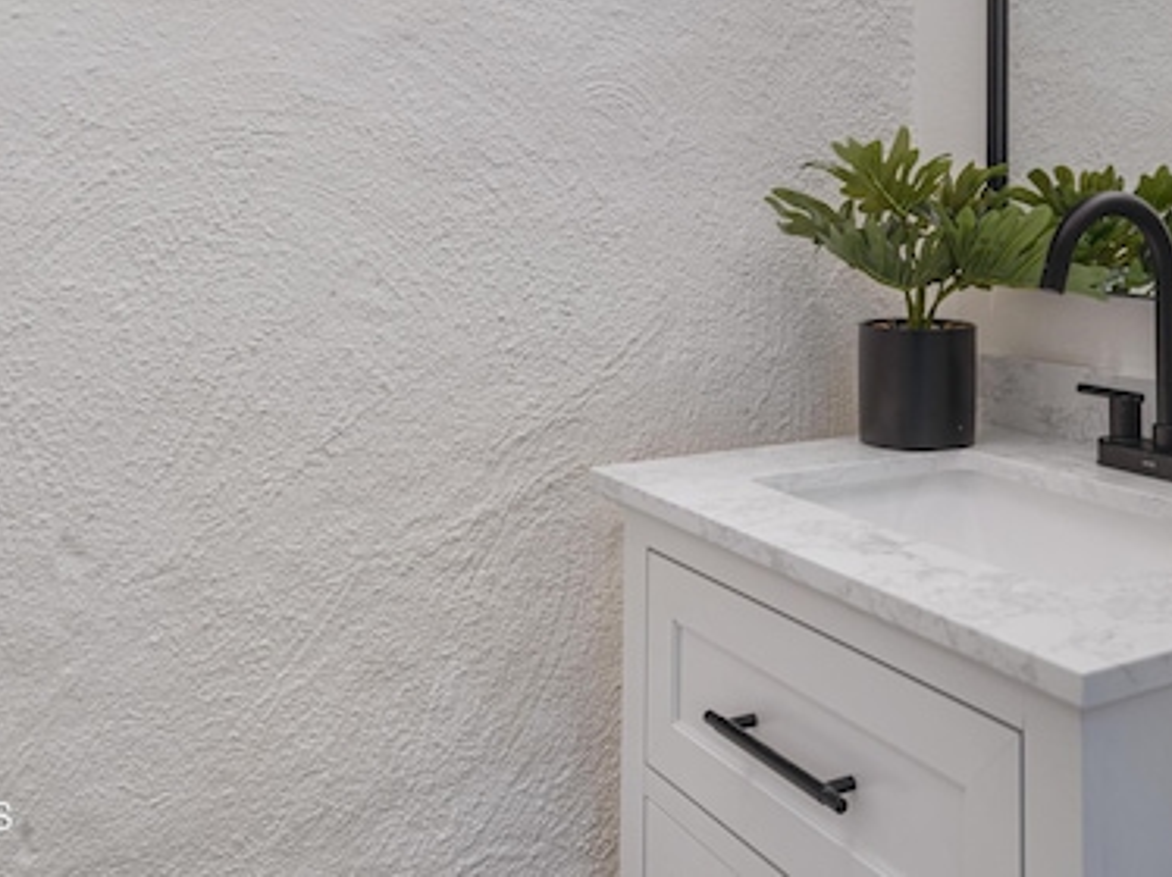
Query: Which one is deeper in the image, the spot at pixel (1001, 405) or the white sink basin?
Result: the spot at pixel (1001, 405)
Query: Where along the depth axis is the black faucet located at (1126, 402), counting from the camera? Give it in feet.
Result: 5.1ft
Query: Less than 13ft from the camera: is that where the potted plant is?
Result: yes
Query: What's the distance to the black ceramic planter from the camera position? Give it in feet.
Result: 5.4ft
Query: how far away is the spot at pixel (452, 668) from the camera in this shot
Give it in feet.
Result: 5.1ft
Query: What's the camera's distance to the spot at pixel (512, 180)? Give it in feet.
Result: 5.3ft
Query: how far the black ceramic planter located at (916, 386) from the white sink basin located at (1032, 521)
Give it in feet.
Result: 0.6ft
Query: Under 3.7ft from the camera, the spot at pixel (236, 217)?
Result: no
